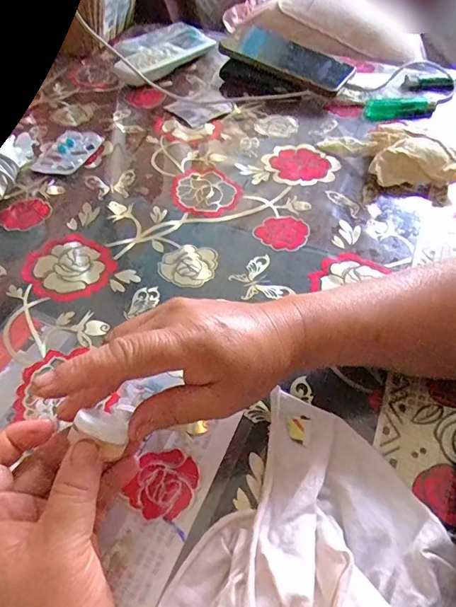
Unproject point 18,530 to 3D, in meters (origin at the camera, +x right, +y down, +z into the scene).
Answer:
(-0.095, 0.103, 0.197)

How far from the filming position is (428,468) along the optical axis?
0.281 meters

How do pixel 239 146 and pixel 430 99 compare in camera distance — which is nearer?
pixel 239 146

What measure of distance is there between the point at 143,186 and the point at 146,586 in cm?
35.4

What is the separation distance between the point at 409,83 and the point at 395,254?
1.050 feet

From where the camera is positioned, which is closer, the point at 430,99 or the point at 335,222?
the point at 335,222

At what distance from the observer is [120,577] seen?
24.9cm

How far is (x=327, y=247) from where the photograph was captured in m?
0.402

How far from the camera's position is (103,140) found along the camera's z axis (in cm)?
50.3

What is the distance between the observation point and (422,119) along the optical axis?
0.533m

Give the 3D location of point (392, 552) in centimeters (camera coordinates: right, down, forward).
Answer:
(9.3, 14.1, 24.8)

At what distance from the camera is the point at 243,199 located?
44.6 cm

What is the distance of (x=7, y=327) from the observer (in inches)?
13.79

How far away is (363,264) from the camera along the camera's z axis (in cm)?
38.7

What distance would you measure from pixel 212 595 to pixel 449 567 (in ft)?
0.424

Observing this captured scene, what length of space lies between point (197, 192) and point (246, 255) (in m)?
0.098

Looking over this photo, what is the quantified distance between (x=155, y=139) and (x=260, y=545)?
0.435m

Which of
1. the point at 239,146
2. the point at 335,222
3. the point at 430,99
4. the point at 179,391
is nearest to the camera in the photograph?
the point at 179,391

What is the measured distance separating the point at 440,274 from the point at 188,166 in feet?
0.960

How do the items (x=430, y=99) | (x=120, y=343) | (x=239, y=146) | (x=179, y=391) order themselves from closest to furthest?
(x=120, y=343) < (x=179, y=391) < (x=239, y=146) < (x=430, y=99)

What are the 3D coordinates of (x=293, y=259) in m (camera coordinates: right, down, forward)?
(0.059, -0.039, 0.394)

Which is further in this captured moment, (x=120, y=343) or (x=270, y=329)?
(x=270, y=329)

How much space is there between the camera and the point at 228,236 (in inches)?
16.17
